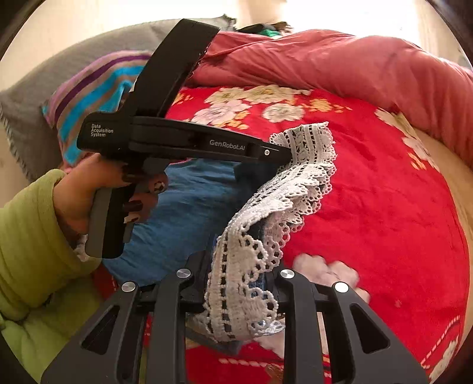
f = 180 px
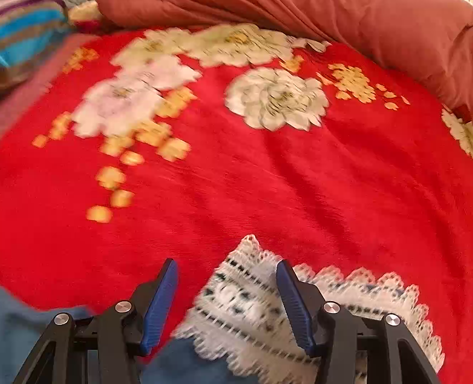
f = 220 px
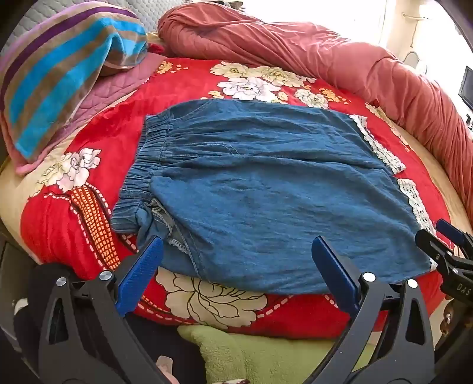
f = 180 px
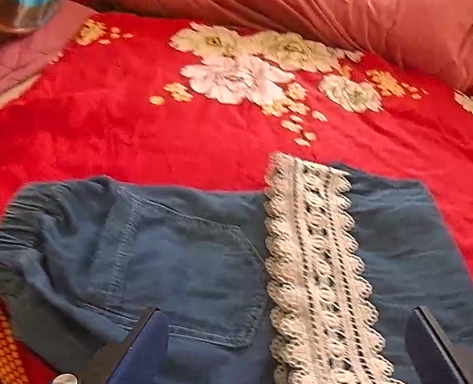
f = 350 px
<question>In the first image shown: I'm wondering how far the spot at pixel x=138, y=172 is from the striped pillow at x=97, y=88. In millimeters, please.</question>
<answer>684 millimetres</answer>
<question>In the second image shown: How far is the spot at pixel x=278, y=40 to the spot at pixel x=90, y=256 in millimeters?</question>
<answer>356 millimetres</answer>
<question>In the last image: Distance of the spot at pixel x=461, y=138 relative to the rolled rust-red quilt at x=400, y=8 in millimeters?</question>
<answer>326 millimetres</answer>
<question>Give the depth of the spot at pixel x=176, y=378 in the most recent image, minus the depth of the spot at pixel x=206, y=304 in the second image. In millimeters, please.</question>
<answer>52 millimetres</answer>
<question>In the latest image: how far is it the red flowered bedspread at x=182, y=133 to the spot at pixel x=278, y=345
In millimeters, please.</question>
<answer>250 millimetres</answer>
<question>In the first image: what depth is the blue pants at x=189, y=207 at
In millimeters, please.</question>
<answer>221 millimetres</answer>
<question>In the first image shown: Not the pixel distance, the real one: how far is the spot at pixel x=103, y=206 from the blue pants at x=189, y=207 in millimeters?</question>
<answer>119 millimetres</answer>
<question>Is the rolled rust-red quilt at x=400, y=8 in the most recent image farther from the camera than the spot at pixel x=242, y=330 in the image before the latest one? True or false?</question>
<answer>true</answer>
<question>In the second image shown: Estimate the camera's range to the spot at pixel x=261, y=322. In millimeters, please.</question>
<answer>99 millimetres</answer>
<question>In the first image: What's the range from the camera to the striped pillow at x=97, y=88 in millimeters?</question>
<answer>444 millimetres</answer>
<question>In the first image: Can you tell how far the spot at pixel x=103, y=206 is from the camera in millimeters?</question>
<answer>110 millimetres</answer>
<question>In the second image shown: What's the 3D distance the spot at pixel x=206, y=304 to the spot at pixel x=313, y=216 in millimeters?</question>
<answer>86 millimetres</answer>
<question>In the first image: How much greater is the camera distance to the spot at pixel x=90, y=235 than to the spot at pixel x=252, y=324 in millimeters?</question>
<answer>50 millimetres</answer>
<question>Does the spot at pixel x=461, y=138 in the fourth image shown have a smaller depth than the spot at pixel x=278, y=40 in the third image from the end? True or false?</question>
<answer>false</answer>
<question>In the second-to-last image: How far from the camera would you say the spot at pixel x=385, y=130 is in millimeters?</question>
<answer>396 millimetres</answer>
